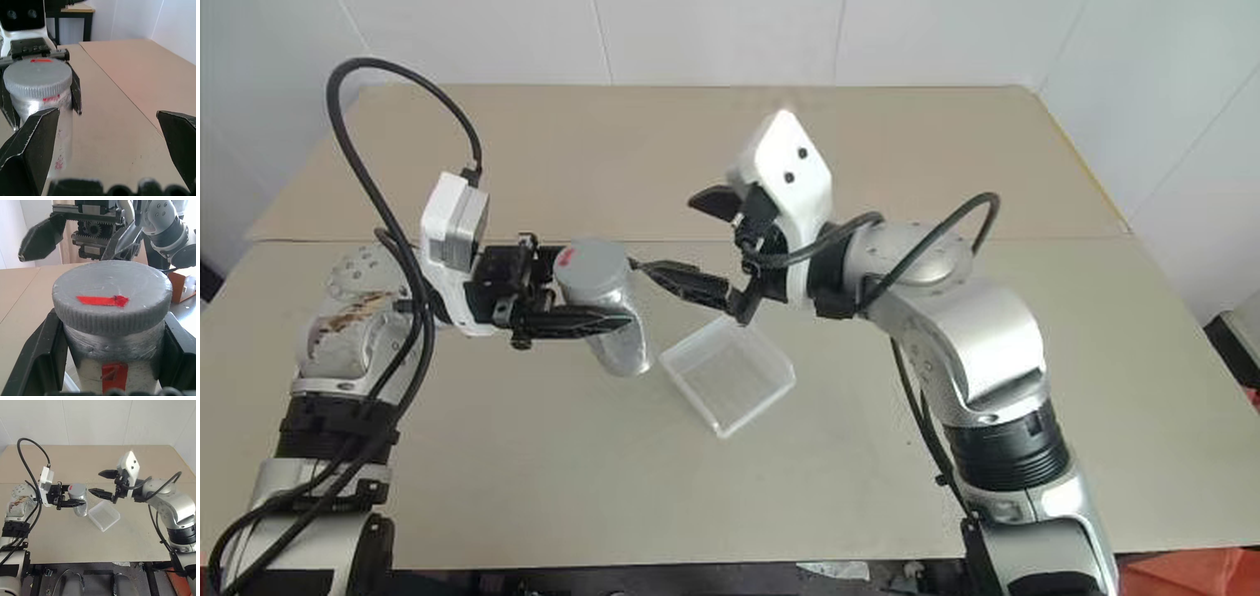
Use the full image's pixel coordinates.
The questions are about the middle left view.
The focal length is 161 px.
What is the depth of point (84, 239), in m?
0.16
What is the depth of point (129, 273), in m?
0.07
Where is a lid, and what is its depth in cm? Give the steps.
Pixel: (111, 298)
Edge pixels: (52, 298), (171, 298)
Size in pixels = 171 − 52 = 119 px
Real size ≈ 4.4 cm
Depth = focal length × real size / size in pixels = 161 × 4.4 / 119 = 6.0 cm
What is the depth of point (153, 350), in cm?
6.5
